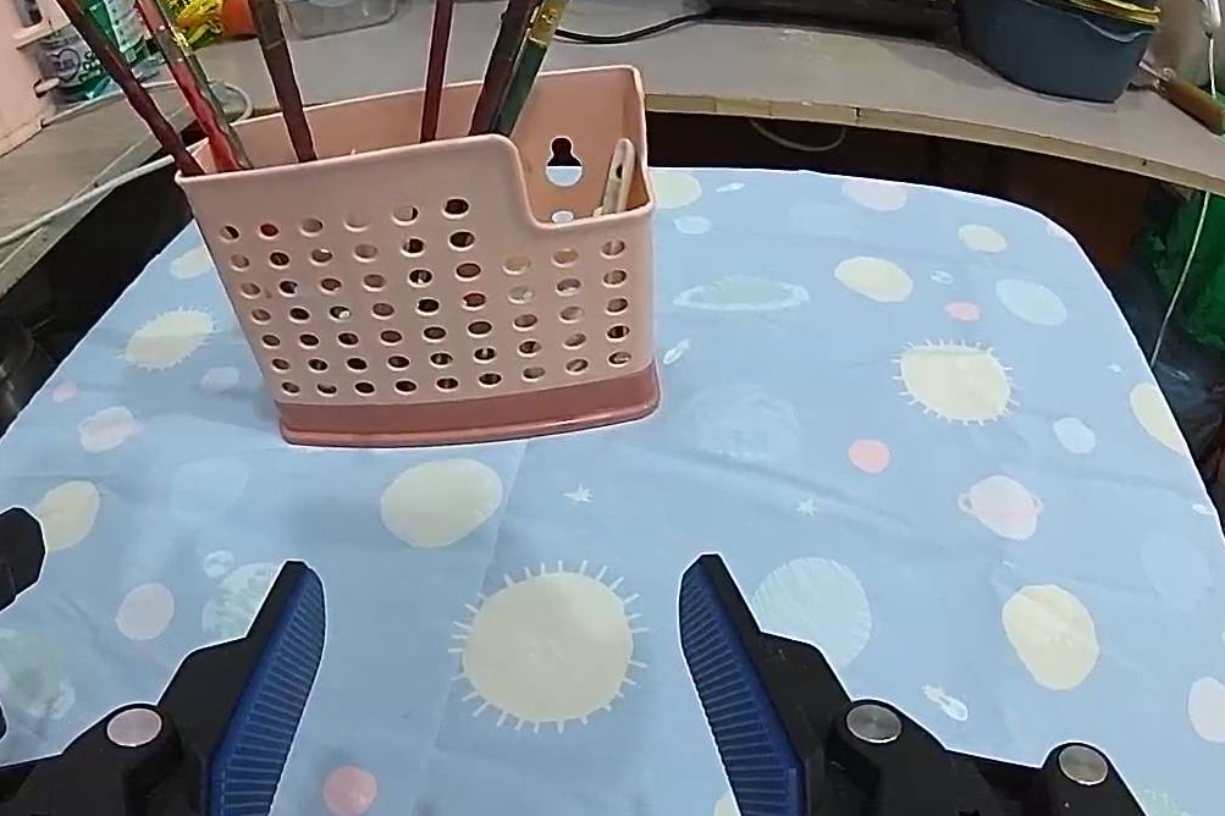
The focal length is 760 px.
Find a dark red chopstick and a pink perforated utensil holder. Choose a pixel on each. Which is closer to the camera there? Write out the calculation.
Dark red chopstick: at (120, 73), depth ≈ 25.0 cm
Pink perforated utensil holder: at (412, 288), depth ≈ 29.9 cm
Depths: 25.0 < 29.9
Answer: dark red chopstick
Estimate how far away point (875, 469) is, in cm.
30.1
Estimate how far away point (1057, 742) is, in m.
0.20
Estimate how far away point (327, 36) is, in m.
0.79
